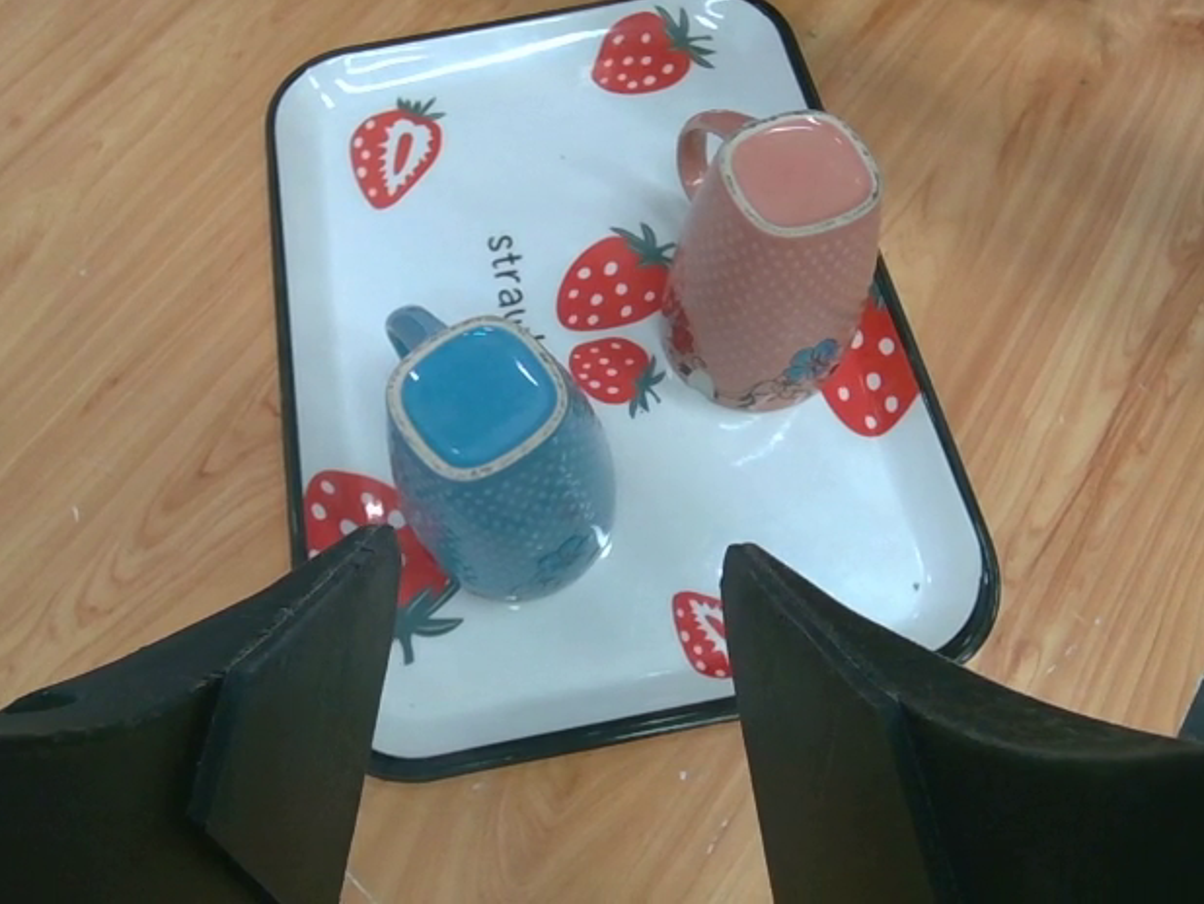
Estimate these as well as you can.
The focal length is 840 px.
If the arm on the image's left takes whichever of the two is further left, which does it take, the pink mug at (780, 236) or the blue mug at (497, 447)?
1. the blue mug
2. the pink mug
1.
After turning this image a quarter turn counterclockwise, is the blue mug at (497, 447) above or below the pink mug at (780, 236)?
1. above
2. below
2.
